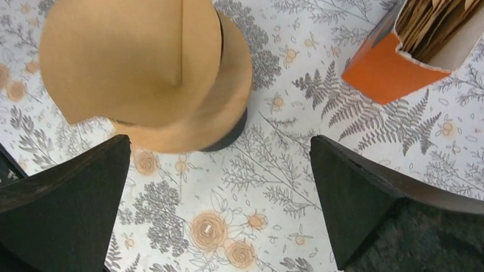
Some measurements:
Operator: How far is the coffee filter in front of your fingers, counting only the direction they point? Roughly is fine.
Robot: Around 8 centimeters forward.
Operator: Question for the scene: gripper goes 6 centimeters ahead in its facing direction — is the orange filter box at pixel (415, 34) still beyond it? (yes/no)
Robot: yes
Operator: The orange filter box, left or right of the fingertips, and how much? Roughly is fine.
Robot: Probably 17 centimeters right.
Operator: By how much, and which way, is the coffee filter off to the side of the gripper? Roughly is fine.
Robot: Roughly 6 centimeters left for the coffee filter.
